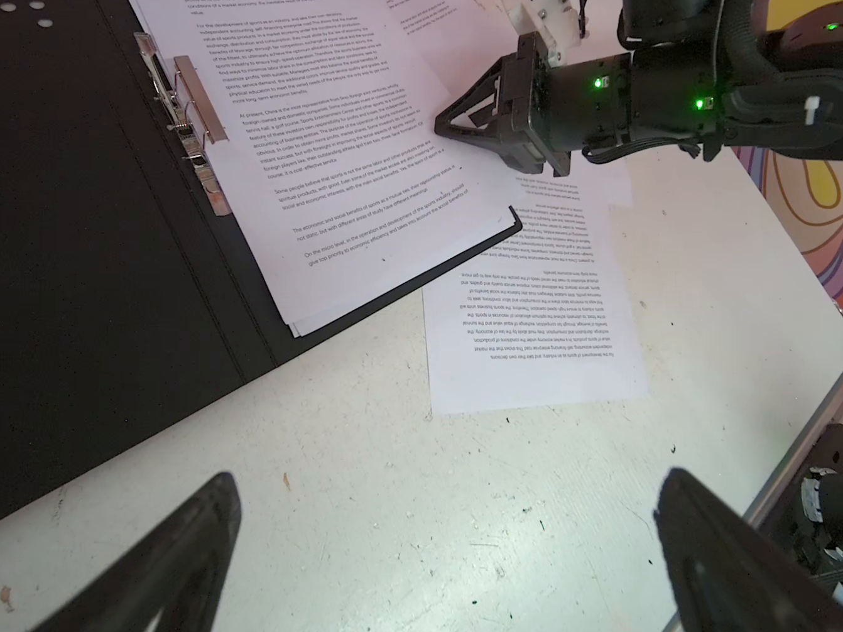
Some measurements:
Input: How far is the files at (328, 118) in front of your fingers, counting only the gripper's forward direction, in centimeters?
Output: 30.3 cm forward.
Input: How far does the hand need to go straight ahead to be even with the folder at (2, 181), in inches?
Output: 7.1 in or so.
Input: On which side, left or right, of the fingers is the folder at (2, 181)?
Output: I'm going with left.
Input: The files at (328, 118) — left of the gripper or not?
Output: Yep
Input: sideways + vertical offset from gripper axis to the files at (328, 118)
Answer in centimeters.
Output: Shift 9.2 cm left and 2.8 cm up.
